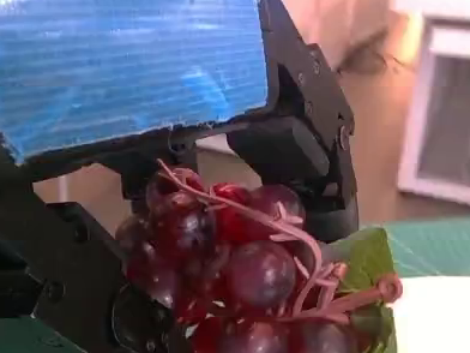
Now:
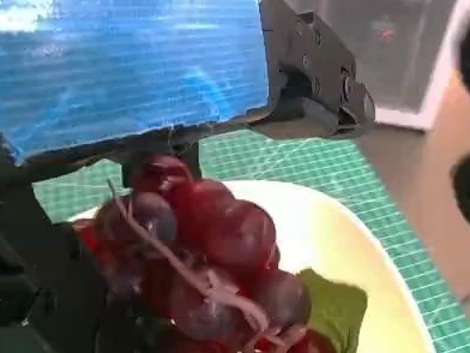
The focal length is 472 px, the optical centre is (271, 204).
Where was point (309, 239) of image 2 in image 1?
out of view
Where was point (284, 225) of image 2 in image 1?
out of view
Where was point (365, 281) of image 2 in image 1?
out of view
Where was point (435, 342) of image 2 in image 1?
out of view
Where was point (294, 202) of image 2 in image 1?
out of view
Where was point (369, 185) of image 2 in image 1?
out of view
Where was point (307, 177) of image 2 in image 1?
out of view
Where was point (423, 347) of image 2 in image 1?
out of view
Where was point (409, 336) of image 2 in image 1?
out of view
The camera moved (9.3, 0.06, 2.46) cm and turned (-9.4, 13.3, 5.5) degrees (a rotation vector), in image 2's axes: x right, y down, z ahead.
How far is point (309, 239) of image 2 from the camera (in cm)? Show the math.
Match in image 1: out of view, so can't triangulate
Estimated depth: about 34.1 cm
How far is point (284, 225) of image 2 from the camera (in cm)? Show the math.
Match in image 1: out of view, so can't triangulate
Estimated depth: about 34.3 cm
